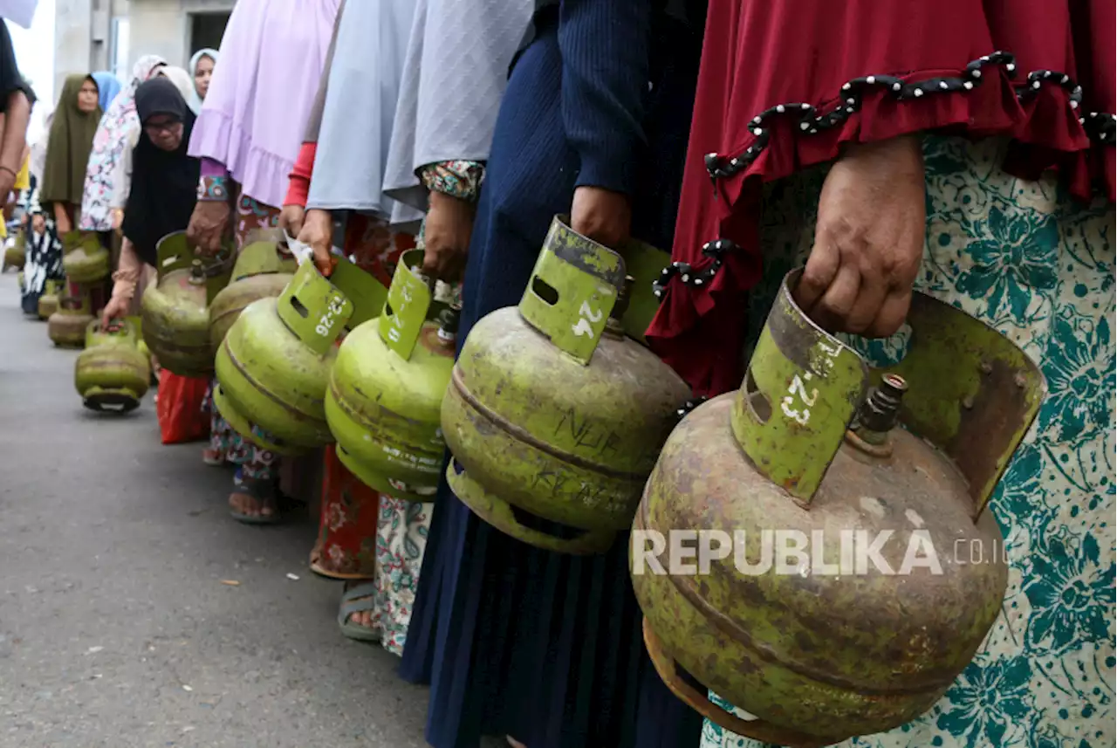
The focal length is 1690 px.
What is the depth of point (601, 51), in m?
1.873
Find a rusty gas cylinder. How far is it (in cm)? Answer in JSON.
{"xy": [558, 404], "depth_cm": 172.4}
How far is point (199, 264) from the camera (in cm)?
356.5
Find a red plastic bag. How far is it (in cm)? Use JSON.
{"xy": [182, 408], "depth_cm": 490.1}
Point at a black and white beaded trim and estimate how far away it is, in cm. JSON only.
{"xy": [850, 108], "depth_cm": 141.7}
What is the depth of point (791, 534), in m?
1.344
